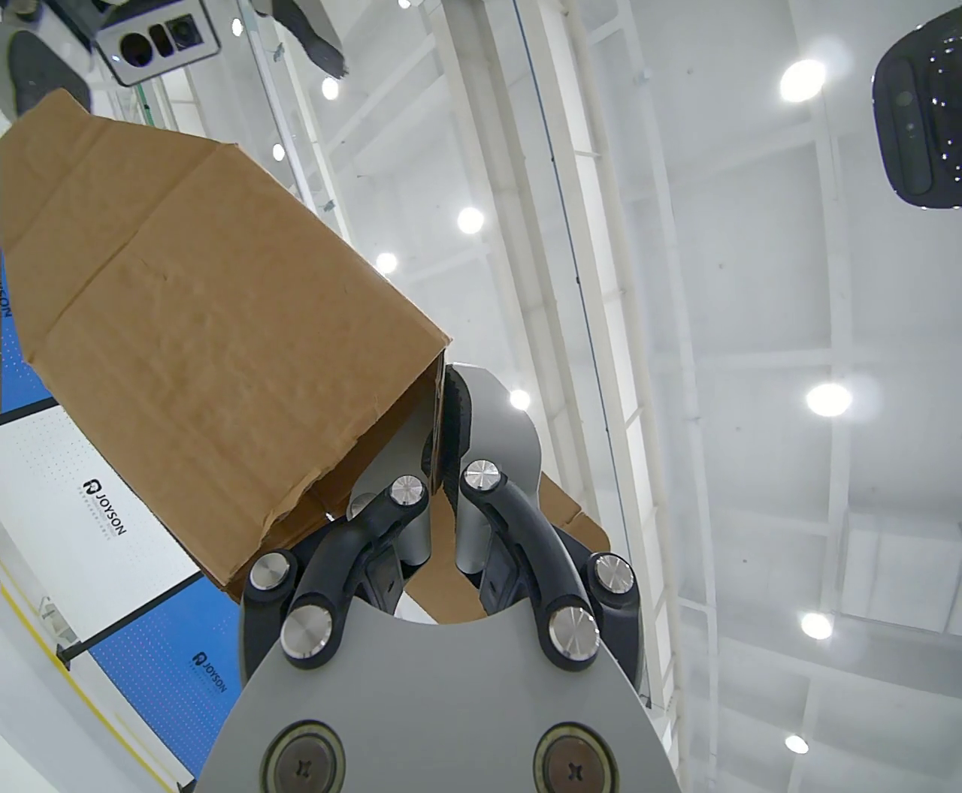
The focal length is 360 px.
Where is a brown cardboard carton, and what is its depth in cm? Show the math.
Position in the image: (228, 354)
Opposite edges: (76, 423), (291, 196)
Apparent size = √((291 − 76)² + (423 − 196)²) = 313 px
Actual size ≈ 8.1 cm
Distance from the camera = focal length × actual size ÷ apparent size = 360 × 8.1 ÷ 313 = 9.3 cm
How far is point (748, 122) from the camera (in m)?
2.633
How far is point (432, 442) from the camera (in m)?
0.097
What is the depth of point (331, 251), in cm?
9.4
